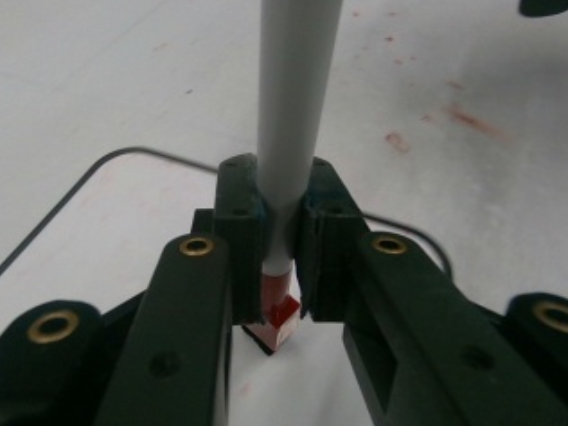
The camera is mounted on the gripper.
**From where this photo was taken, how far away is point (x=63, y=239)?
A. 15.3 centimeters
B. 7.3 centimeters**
A. 15.3 centimeters

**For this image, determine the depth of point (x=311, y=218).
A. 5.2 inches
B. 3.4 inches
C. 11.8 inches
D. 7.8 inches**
B. 3.4 inches

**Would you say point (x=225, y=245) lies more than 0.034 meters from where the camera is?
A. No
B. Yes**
B. Yes

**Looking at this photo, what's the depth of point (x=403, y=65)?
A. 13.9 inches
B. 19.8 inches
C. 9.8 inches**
C. 9.8 inches

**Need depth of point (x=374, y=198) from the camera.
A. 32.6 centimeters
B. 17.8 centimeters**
B. 17.8 centimeters

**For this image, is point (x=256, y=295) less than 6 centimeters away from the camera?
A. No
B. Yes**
A. No

